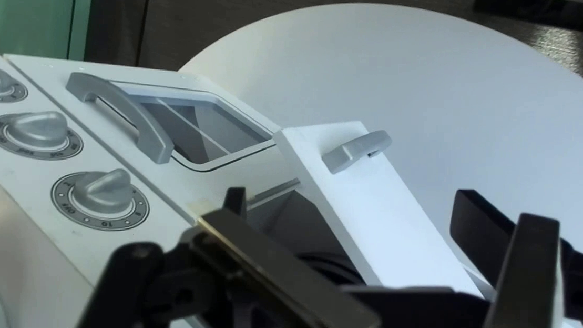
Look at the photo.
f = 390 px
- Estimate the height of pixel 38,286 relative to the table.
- 17.7 inches.
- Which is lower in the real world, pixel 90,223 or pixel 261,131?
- Pixel 261,131.
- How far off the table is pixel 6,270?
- 17.7 inches.
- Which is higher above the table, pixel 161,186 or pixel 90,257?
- Pixel 90,257.
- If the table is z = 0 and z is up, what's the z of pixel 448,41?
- 0.0 inches.
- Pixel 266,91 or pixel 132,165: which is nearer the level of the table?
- Pixel 266,91.
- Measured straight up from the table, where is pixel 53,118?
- 15.5 inches.
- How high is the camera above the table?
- 22.2 inches.
